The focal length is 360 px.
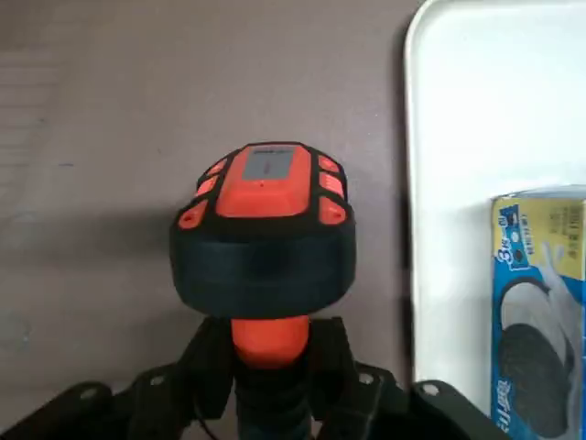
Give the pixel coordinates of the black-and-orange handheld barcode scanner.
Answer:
[266, 234]

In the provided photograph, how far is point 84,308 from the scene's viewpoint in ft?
0.691

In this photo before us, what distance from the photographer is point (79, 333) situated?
212 mm

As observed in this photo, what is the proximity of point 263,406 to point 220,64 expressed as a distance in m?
0.172

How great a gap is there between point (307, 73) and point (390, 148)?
6.2cm

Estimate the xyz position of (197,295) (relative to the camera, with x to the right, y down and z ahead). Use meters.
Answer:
(-0.026, 0.019, 0.093)

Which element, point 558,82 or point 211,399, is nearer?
point 211,399

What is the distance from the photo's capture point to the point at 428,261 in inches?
7.87

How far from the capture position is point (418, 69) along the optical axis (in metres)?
0.191

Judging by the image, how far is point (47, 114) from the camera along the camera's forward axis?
0.202 meters

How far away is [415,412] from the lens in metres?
0.093

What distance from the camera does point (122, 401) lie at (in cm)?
9.4

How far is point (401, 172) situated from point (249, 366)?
13.3cm

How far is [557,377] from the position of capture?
0.516 feet

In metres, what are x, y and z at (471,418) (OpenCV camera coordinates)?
(0.042, 0.046, 0.083)

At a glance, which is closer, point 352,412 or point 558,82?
point 352,412

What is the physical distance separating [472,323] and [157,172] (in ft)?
0.655
